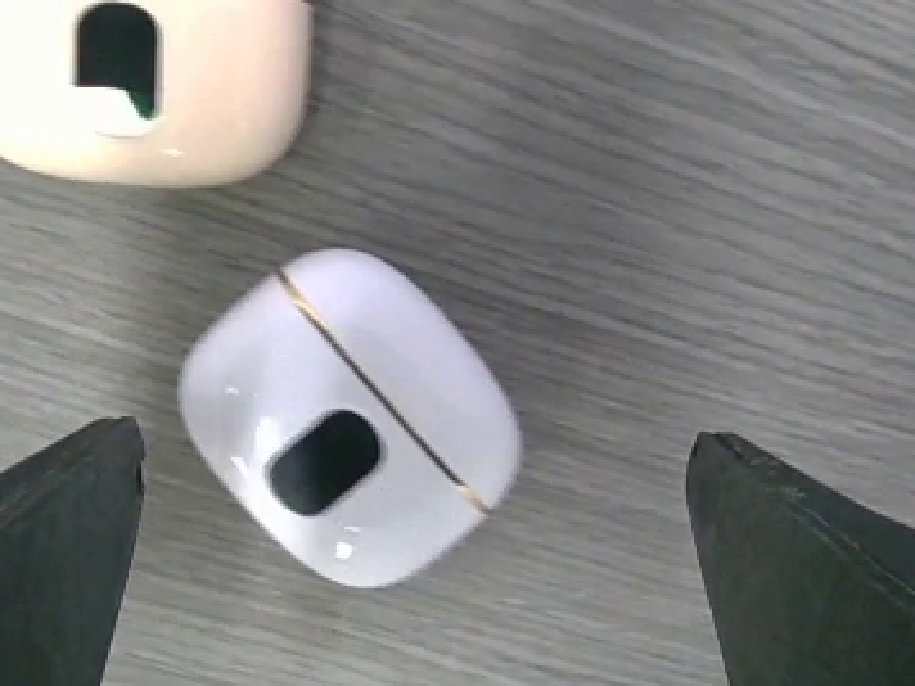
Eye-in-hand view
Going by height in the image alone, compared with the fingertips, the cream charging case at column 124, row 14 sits higher.
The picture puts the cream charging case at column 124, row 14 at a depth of 14.3 centimeters.
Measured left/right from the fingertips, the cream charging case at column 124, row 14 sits 4.1 centimeters left.
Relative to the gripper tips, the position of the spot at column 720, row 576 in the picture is lower.
